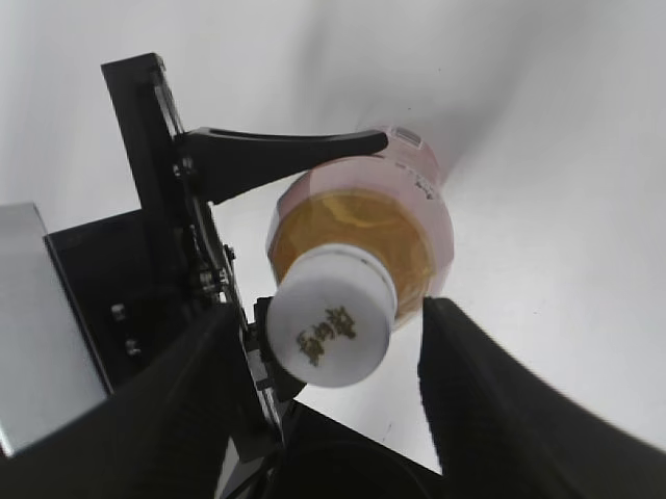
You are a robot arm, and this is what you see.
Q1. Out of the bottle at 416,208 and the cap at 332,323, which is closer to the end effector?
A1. the cap

